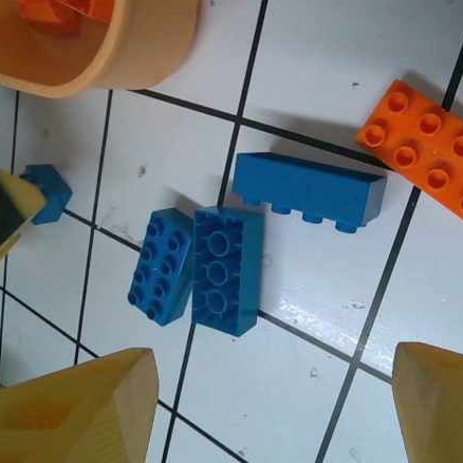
[request] Which appears later when sweeping across the photo from left to right, the orange brick at (433, 167) or the long blue brick at (309, 191)? Answer in JSON.
[reply] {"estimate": "the orange brick"}
[request] If a cursor moved straight across the picture from left to right, would it pass the orange brick at (433, 167) before the long blue brick at (309, 191)? Answer in JSON.
[reply] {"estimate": "no"}
